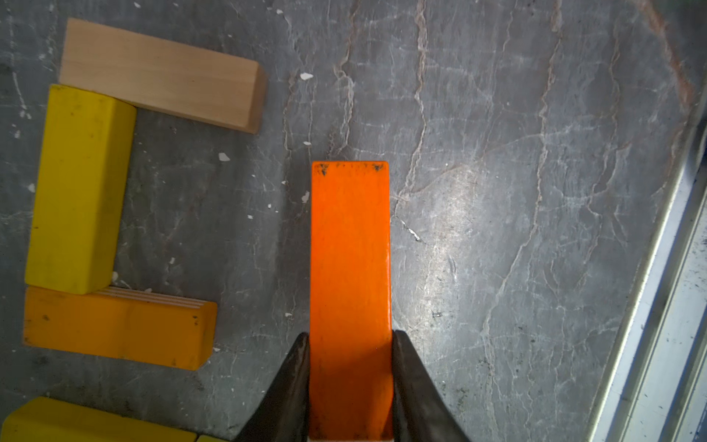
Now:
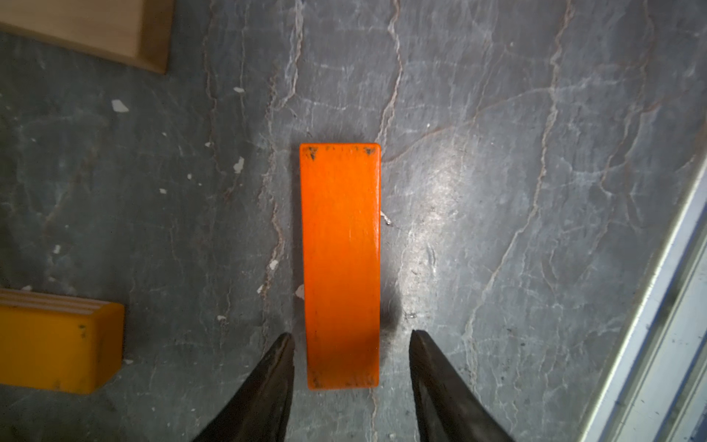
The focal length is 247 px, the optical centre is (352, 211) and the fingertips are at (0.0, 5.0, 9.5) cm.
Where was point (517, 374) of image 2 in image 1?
[529, 367]
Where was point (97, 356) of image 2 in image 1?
[203, 341]
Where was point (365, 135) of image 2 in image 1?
[399, 173]
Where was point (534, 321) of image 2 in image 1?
[541, 320]
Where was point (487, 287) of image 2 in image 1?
[500, 291]
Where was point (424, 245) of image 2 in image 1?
[446, 257]
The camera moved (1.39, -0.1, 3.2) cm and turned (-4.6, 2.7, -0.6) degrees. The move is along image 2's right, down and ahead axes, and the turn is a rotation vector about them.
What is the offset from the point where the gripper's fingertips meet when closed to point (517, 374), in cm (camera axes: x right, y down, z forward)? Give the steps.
Same point in image 1: (529, 367)
Lens distortion: small
Corrected for the turn = (529, 367) rotated by (4.6, -2.7, 0.6) degrees = (503, 338)
Shift in y = 338 - 374 = -36 px
Pixels from centre = 338 - 211 = 127 px
Depth = (focal length * move down - pixels from centre * move ahead) / shift = (247 * (-0.1) - 127 * 3.2) / (-36) = (-24.7 - 406.4) / (-36) = -431.1 / (-36) = 12.0 cm
Right of the camera ~ 8.0 cm
Down from the camera ~ 7.4 cm
Offset = (right, down, depth) - fingertips = (8.0, 7.4, 12.0) - (0.0, 5.0, 9.5) = (8.0, 2.4, 2.5) cm
Between the fingers? no
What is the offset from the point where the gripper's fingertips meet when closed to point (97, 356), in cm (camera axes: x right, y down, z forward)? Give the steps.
Same point in image 1: (203, 341)
Lens distortion: small
Corrected for the turn = (203, 341) rotated by (4.6, -2.7, 0.6) degrees = (192, 318)
Shift in x = 192 - 97 = 95 px
Pixels from centre = 192 - 352 = -160 px
Depth = (focal length * move right - pixels from centre * move ahead) / shift = (247 * 1.39 - (-160) * 3.2) / 95 = (343.33 - (-512)) / 95 = 855.33 / 95 = 9.0 cm
Right of the camera ~ -9.3 cm
Down from the camera ~ 5.0 cm
Offset = (right, down, depth) - fingertips = (-9.3, 5.0, 9.0) - (0.0, 5.0, 9.5) = (-9.3, 0.0, -0.5) cm
Between the fingers? no
